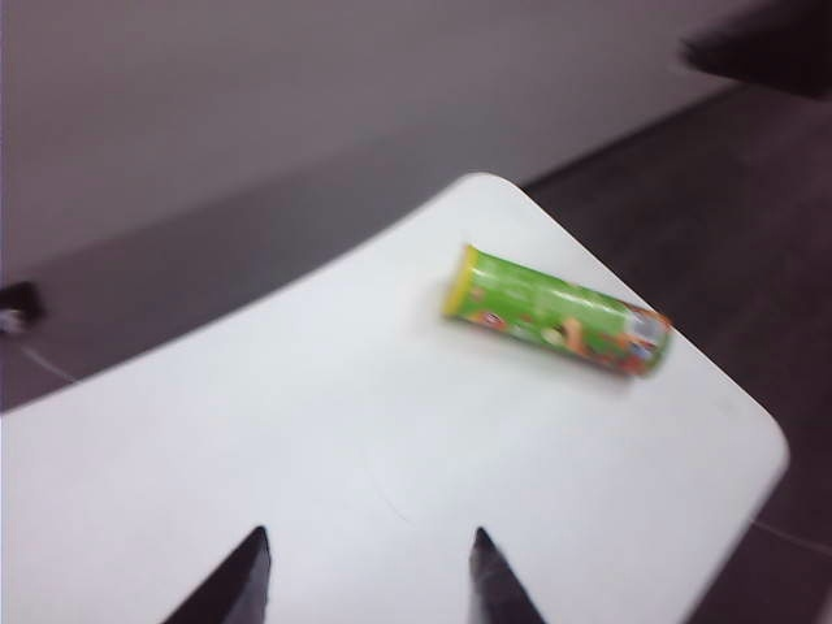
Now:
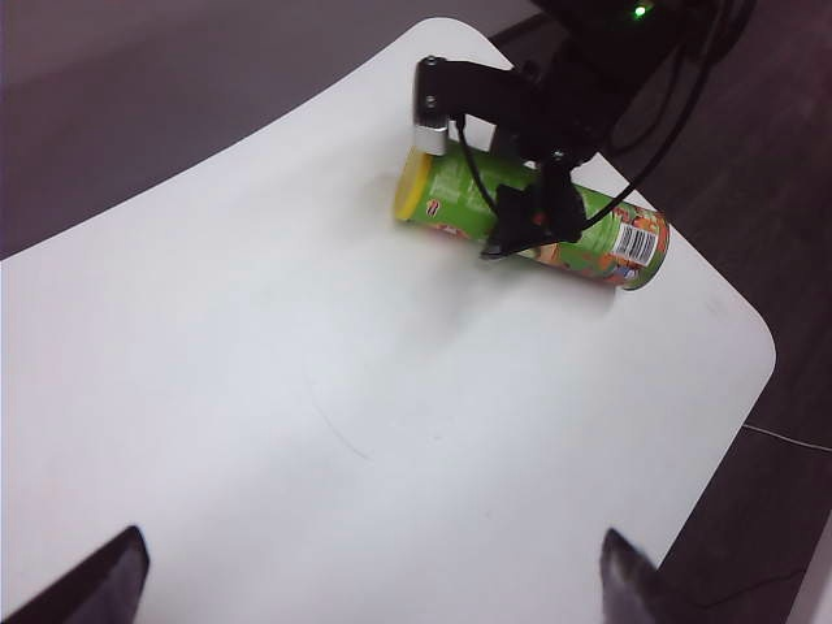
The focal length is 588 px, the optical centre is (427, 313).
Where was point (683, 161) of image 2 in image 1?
[722, 282]
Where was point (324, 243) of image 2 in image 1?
[389, 332]
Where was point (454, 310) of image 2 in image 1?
[491, 389]
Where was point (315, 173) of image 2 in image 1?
[384, 279]
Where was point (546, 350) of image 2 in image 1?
[570, 427]
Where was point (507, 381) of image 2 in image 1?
[536, 450]
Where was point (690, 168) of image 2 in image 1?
[730, 288]
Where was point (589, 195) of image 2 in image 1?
[603, 299]
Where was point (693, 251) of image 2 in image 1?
[704, 351]
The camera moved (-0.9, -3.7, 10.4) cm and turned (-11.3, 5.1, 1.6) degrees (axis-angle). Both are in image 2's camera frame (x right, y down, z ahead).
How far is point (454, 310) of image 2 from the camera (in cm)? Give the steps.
Match in image 1: (491, 389)
Lens distortion: small
With the camera's turn undone = (491, 389) rotated by (11.3, -5.1, -1.6) degrees = (438, 271)
Disparity in y = 271 - 310 = -39 px
Pixels from centre = 271 - 313 = -42 px
Depth = (focal length * move down - pixels from centre * move ahead) / disparity = (588 * (-3.7) - (-42) * 10.4) / (-39) = (-2175.6 - (-436.8)) / (-39) = -1738.8 / (-39) = 44.6 cm
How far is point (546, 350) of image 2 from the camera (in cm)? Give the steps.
Match in image 1: (570, 427)
Lens distortion: small
With the camera's turn undone = (570, 427) rotated by (11.3, -5.1, -1.6) degrees = (515, 305)
Disparity in y = 305 - 350 = -45 px
Pixels from centre = 305 - 313 = -8 px
Depth = (focal length * move down - pixels from centre * move ahead) / disparity = (588 * (-3.7) - (-8) * 10.4) / (-45) = (-2175.6 - (-83.2)) / (-45) = -2092.4 / (-45) = 46.5 cm
